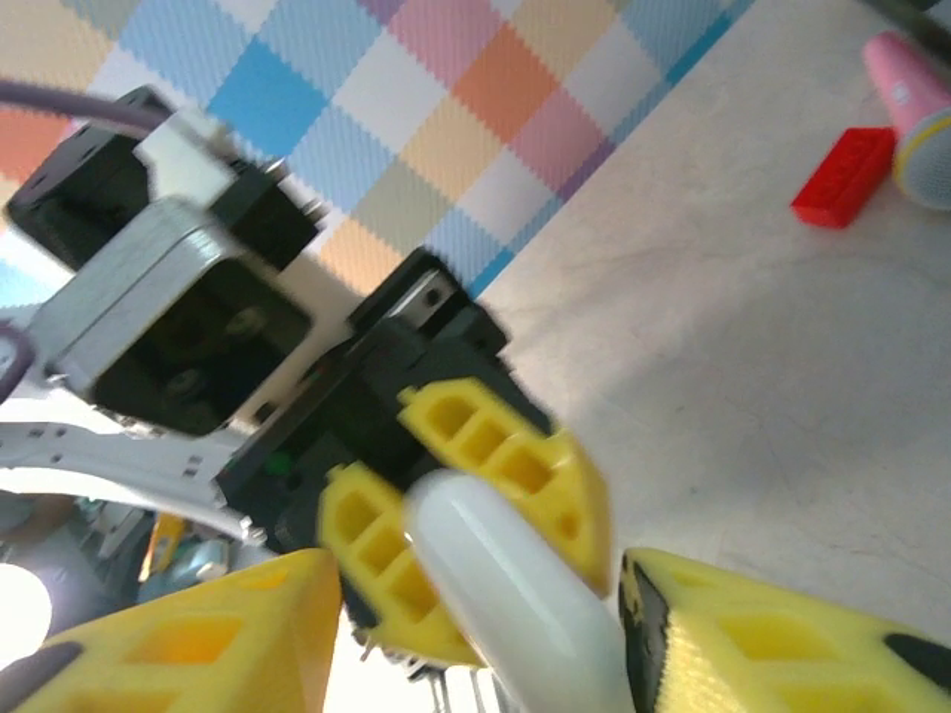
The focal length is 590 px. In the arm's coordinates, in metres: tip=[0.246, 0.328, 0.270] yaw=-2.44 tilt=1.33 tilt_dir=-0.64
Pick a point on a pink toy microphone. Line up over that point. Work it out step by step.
Pink toy microphone: pixel (916, 97)
Where the gripper would land: (517, 597)
Error right in the image ≈ 0.161 m
Error up in the image ≈ 0.310 m
Image right, in the arm's axes = (cos(yaw), sin(yaw)) = (cos(-2.44), sin(-2.44)) = (-0.764, -0.645)
Image up, in the arm's axes = (-sin(yaw), cos(yaw)) = (0.645, -0.764)
Move = error right × image right + error up × image up = 0.161 × (-0.764, -0.645) + 0.310 × (0.645, -0.764) = (0.077, -0.341) m
New position = tip + move = (0.246, 0.328) + (0.077, -0.341) = (0.323, -0.013) m
Distance to move = √(0.077² + (-0.341)²) = 0.350 m
Lined up to begin with (within 0.02 m)? 0.350 ≥ 0.02, so no
